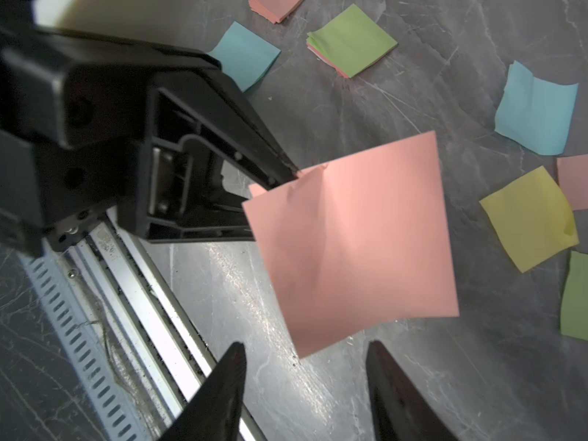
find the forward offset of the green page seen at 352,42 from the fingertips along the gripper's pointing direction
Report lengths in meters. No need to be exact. That'd be 0.28 meters.
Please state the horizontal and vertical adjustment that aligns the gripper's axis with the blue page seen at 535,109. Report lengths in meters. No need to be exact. Go 0.25 meters right and 0.07 meters up.
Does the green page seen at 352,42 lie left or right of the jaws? It's right for the green page seen at 352,42.
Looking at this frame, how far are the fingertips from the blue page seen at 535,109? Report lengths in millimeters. It's 337 millimeters.
